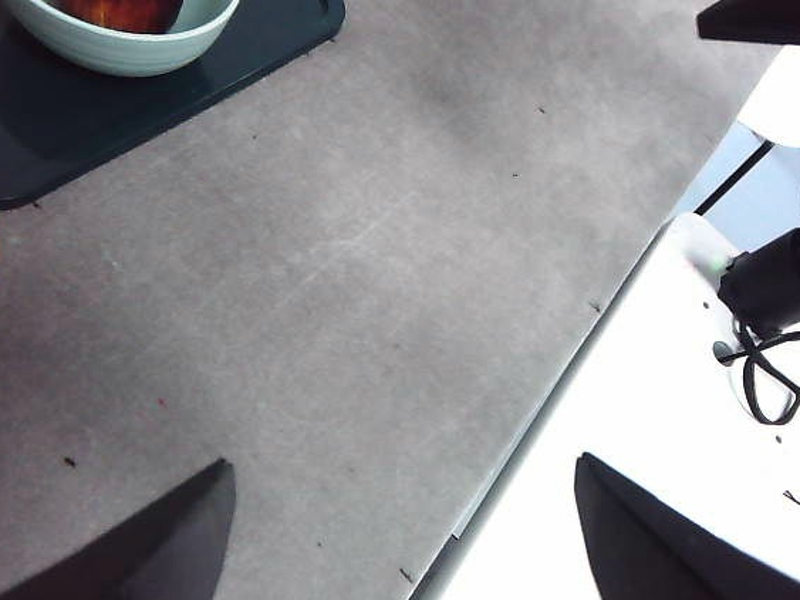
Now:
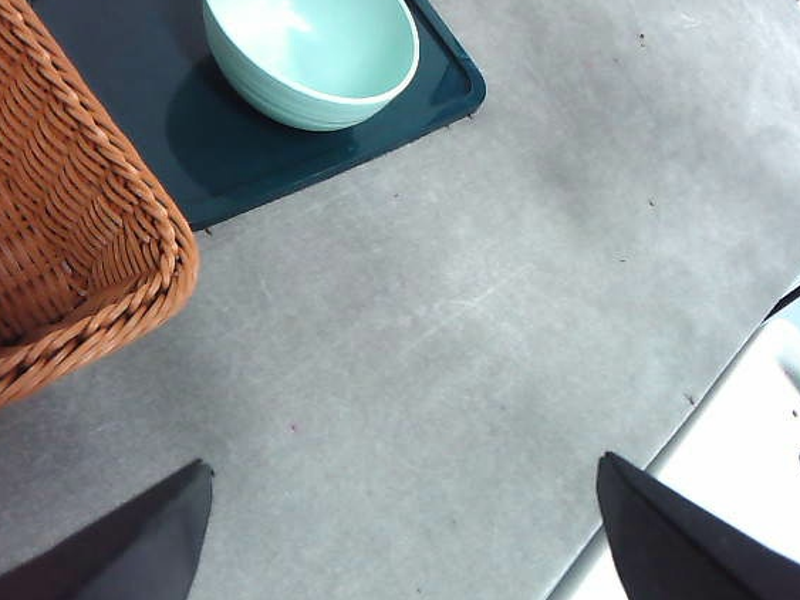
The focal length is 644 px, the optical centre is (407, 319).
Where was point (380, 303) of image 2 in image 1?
[247, 256]
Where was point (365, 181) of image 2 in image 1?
[217, 125]
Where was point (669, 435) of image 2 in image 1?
[577, 347]
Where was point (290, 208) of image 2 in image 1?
[131, 166]
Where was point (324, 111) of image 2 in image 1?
[149, 53]
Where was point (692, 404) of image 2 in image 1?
[599, 311]
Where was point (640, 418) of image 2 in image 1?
[544, 334]
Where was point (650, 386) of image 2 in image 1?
[553, 300]
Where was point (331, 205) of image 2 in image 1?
[180, 157]
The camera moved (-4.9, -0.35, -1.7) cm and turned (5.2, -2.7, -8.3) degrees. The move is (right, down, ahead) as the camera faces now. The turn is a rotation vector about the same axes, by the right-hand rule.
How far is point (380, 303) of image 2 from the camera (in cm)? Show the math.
Same point in image 1: (247, 256)
Lens distortion: small
With the camera's turn undone = (247, 256) rotated by (-5.2, 2.7, 8.3) degrees = (286, 295)
Shift in x = 286 − 380 = -94 px
Pixels from centre = 286 − 407 = -121 px
Depth = (focal length × move right − pixels from centre × move ahead) / shift = (644 × (-4.9) − (-121) × (-1.7)) / (-94) = (-3155.6 − 205.7) / (-94) = -3361.3 / (-94) = 35.8 cm
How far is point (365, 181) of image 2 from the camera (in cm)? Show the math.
Same point in image 1: (217, 125)
Lens distortion: small
With the camera's turn undone = (217, 125) rotated by (-5.2, 2.7, 8.3) degrees = (278, 167)
Shift in x = 278 − 365 = -87 px
Pixels from centre = 278 − 407 = -129 px
Depth = (focal length × move right − pixels from centre × move ahead) / shift = (644 × (-4.9) − (-129) × (-1.7)) / (-87) = (-3155.6 − 219.3) / (-87) = -3374.9 / (-87) = 38.8 cm
